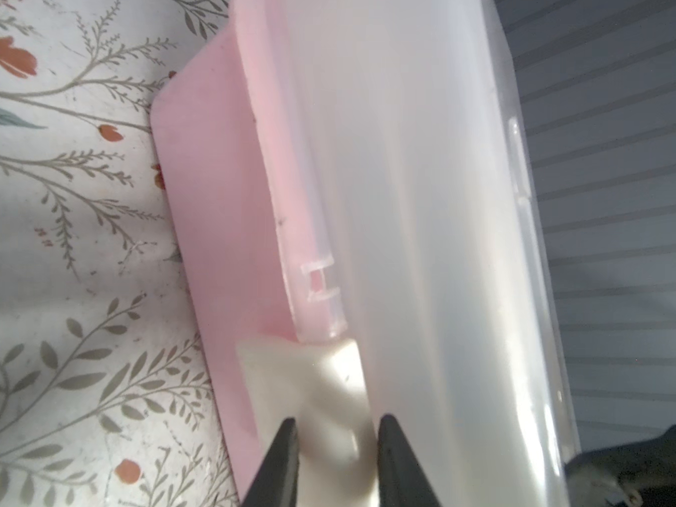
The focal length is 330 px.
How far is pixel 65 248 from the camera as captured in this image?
112 mm

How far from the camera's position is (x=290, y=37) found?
0.092 meters

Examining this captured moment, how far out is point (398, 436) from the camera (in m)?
0.086

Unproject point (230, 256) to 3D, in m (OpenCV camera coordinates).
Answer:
(-0.039, 0.001, 0.123)

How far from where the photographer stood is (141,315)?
12.9 centimetres

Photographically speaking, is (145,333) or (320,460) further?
(145,333)

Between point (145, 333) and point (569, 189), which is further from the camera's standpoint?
point (569, 189)

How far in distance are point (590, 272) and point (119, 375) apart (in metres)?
0.698

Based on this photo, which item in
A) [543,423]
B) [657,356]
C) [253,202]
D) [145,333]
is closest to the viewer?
[543,423]

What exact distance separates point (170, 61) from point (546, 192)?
64.5cm

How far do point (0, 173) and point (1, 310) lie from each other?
0.038 metres

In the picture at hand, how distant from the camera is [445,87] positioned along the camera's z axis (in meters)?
0.080

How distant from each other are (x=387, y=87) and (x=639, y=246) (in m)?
0.665

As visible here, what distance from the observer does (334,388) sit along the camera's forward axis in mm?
93

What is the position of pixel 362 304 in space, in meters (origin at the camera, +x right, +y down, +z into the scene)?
(0.007, 0.013, 0.096)

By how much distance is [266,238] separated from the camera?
109 millimetres

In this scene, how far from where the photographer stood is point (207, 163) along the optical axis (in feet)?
0.397

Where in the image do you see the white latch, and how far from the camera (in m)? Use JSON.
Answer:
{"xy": [314, 385], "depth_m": 0.093}
